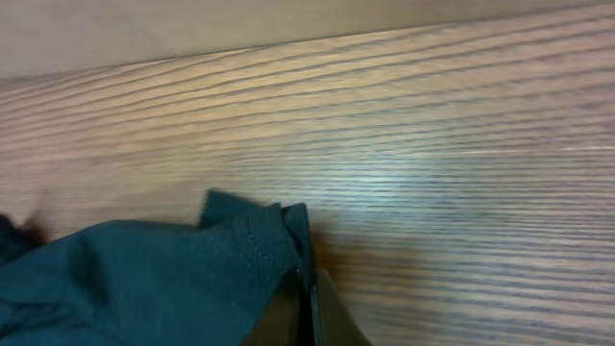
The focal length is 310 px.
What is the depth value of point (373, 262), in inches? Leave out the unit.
6.6
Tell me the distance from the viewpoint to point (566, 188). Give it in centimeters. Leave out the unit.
15.3
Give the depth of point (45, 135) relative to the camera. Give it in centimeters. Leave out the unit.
25.0
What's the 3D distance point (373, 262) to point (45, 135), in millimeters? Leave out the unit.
272
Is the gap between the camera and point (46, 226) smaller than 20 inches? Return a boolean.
True
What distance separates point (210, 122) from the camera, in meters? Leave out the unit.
0.214
